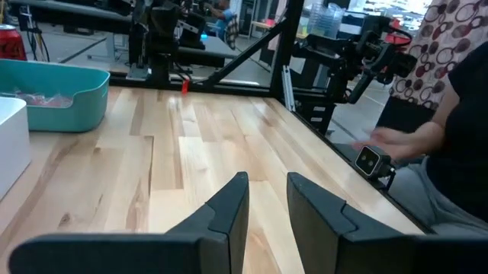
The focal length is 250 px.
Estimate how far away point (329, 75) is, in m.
0.864
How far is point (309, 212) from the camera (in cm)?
7.7
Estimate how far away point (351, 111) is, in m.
3.536
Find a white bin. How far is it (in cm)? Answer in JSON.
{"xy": [14, 128], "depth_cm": 28.1}
